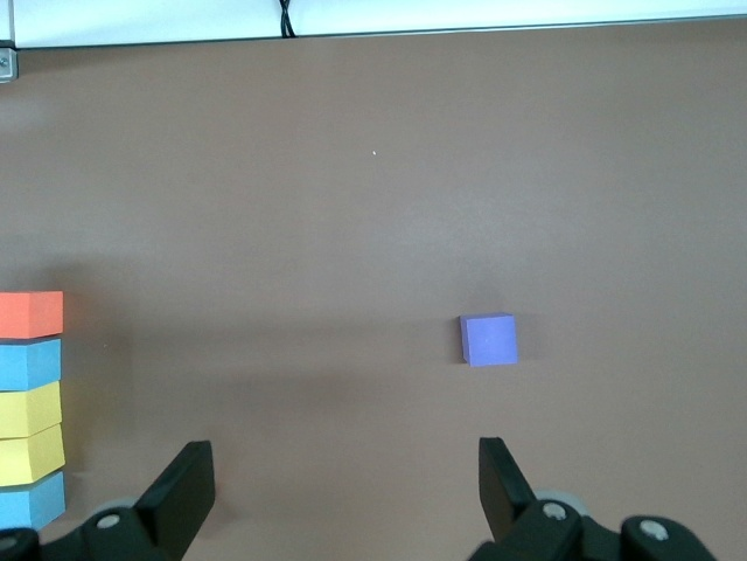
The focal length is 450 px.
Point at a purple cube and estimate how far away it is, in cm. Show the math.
Pixel: (488, 333)
Edges: (462, 342), (514, 337)
Size in the image = √((514 - 462)² + (342 - 337)²) = 52 px
Physical size ≈ 6.5 cm
Distance from the camera = focal length · physical size / size in the image = 450 · 6.5 / 52 = 56.2 cm
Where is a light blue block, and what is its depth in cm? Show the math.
Pixel: (29, 362)
Edges: (30, 341), (30, 388)
Size in the image = 388 - 341 = 47 px
Physical size ≈ 6.2 cm
Distance from the camera = focal length · physical size / size in the image = 450 · 6.2 / 47 = 59.4 cm
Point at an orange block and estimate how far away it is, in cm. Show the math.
Pixel: (29, 314)
Edges: (31, 292), (31, 338)
Size in the image = 338 - 292 = 46 px
Physical size ≈ 6.0 cm
Distance from the camera = focal length · physical size / size in the image = 450 · 6.0 / 46 = 58.7 cm
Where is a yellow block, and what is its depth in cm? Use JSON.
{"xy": [32, 411], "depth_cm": 59.9}
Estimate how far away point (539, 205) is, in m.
0.61
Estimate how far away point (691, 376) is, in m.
0.61
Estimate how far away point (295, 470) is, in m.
0.64
